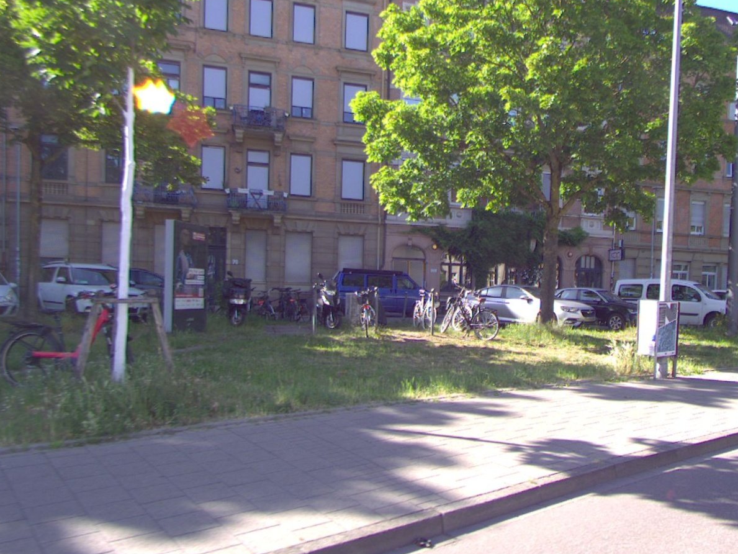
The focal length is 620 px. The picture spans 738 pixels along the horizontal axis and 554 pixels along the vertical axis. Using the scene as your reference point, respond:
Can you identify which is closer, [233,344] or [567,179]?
[233,344]

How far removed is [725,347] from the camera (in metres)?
14.2

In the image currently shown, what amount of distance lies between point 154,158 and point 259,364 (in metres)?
5.99

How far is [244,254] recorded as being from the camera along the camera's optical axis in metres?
29.5

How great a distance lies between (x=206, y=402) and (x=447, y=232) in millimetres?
25161

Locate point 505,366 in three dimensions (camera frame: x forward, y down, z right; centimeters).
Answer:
(1016, 144, 231)

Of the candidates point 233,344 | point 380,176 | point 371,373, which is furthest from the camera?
point 380,176

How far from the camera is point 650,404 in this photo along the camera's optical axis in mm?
7337

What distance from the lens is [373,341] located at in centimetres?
1361

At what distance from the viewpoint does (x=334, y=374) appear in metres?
8.98

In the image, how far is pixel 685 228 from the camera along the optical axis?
111ft

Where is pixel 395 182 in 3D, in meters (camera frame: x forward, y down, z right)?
(14.41, -2.09, 0.65)

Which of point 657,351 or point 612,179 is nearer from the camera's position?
point 657,351

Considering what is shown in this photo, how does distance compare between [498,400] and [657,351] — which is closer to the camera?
[498,400]

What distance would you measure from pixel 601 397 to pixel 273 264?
23.2 metres

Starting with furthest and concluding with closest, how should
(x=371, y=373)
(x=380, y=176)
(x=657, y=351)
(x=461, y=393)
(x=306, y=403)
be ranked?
(x=380, y=176) → (x=657, y=351) → (x=371, y=373) → (x=461, y=393) → (x=306, y=403)

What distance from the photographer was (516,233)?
105ft

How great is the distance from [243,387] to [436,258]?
2405cm

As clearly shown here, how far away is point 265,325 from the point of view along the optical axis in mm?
17255

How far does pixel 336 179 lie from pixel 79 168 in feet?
36.0

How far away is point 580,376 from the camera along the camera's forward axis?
30.6 ft

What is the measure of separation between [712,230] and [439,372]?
31924 millimetres

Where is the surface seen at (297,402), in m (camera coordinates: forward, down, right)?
(6.88, 1.34, -0.78)
